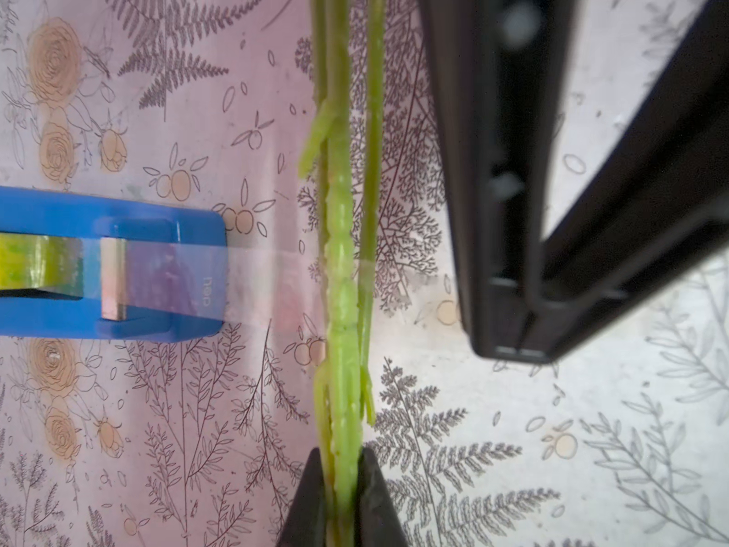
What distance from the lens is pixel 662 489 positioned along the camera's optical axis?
0.322 ft

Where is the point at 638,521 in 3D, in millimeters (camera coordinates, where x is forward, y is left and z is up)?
(100, -86, -73)

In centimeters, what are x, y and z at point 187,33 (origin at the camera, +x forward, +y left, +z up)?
(12.7, 7.4, 9.4)

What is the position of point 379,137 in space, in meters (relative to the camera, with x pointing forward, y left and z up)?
(0.111, -0.005, 0.045)

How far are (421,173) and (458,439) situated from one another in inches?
3.51

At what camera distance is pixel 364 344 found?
0.113 meters

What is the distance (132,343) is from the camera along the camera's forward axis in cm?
14.5

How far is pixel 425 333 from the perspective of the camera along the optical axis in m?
0.111

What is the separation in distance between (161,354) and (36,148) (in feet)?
0.401

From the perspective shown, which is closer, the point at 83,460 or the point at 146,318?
the point at 146,318

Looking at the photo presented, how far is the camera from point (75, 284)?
0.107m

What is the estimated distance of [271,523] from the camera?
0.431 ft

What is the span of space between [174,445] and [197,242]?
0.324 ft

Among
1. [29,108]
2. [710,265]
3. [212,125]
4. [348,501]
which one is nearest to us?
[348,501]

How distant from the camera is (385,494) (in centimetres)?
7.2

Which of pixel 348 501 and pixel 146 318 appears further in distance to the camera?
pixel 146 318

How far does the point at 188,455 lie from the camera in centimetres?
14.0

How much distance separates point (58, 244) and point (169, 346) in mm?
58

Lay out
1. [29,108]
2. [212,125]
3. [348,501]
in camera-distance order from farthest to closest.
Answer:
[29,108]
[212,125]
[348,501]

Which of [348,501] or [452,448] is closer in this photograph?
[348,501]

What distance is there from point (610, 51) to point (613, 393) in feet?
0.313

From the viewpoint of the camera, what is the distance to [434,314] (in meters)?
0.110

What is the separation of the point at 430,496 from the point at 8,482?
0.849 ft
